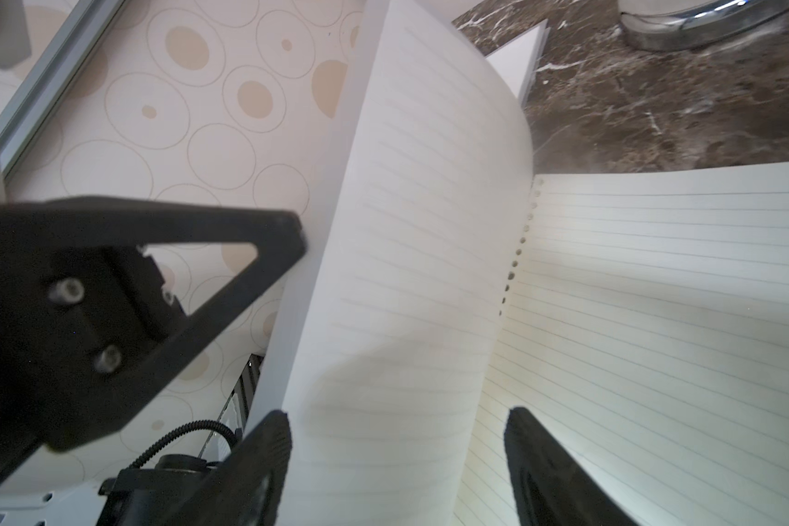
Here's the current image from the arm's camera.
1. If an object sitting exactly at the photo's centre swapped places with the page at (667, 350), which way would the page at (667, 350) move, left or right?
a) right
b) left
b) left
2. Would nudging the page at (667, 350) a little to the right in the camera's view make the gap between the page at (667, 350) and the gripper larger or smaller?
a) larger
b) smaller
a) larger
